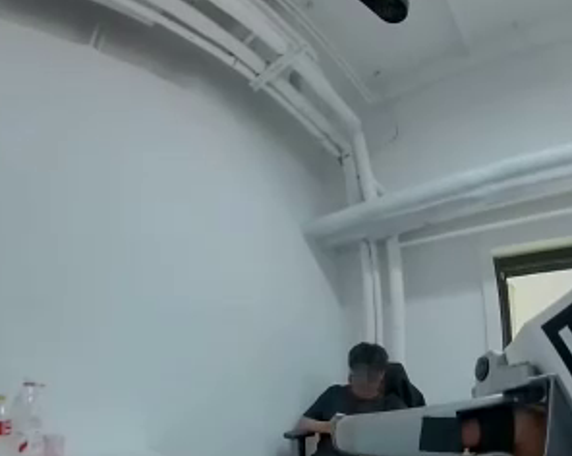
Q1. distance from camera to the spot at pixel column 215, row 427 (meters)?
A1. 1.129 m

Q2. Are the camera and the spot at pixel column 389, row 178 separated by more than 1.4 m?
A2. Yep

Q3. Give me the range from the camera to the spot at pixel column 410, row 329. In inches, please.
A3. 81.8 in

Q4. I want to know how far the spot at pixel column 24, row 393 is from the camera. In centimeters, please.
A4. 55.4 cm

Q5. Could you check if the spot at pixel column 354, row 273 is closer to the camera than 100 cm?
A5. Nope

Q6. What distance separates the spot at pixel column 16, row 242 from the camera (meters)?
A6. 0.738 m

